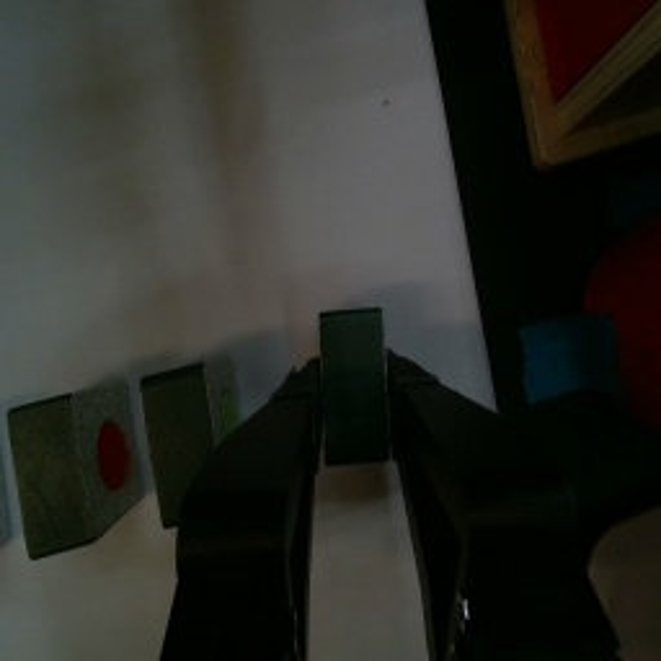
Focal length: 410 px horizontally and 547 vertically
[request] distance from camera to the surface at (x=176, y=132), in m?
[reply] 0.163 m
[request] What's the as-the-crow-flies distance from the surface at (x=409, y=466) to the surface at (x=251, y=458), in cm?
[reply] 5.3 cm
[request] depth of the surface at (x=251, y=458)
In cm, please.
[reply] 8.5 cm
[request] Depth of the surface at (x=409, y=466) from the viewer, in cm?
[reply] 11.9 cm
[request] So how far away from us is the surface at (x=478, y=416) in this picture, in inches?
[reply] 3.7 in
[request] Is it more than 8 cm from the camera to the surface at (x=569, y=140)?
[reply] yep
